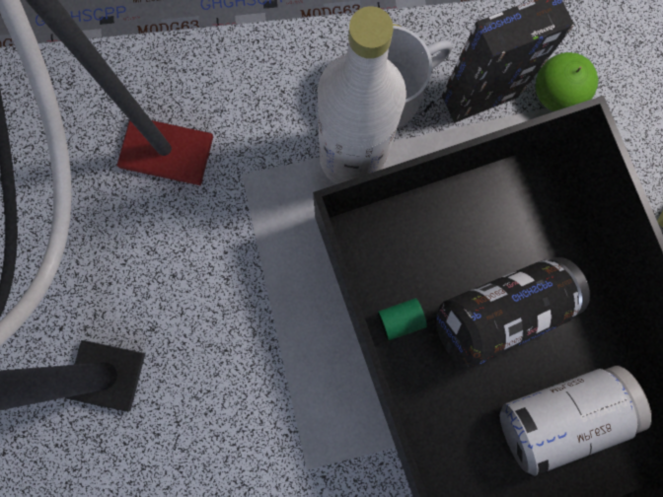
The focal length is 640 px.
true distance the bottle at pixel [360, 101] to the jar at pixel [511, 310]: 25cm
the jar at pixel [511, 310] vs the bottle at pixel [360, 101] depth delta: 10cm
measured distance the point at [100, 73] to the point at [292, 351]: 34cm
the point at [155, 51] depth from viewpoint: 75cm
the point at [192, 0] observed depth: 144cm
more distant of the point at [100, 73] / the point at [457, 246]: the point at [457, 246]
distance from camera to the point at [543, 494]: 68cm
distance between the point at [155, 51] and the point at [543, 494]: 66cm
